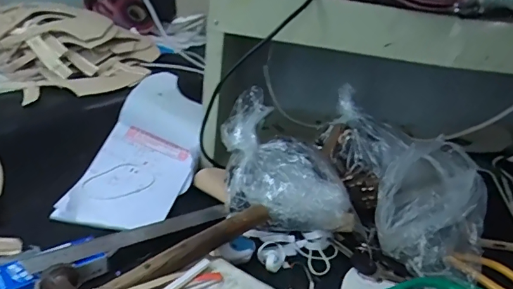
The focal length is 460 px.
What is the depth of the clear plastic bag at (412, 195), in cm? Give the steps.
Opposite edges: (345, 83), (426, 275)
Physical size ~ 26.3 cm
Size in pixels = sqrt((426 - 345)**2 + (275 - 83)**2) = 208 px
Depth = focal length * physical size / size in pixels = 460 * 26.3 / 208 = 58.2 cm
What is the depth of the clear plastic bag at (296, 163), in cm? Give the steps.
Opposite edges: (234, 103), (352, 231)
Physical size ~ 20.9 cm
Size in pixels = sqrt((352 - 234)**2 + (231 - 103)**2) = 174 px
Depth = focal length * physical size / size in pixels = 460 * 20.9 / 174 = 55.3 cm
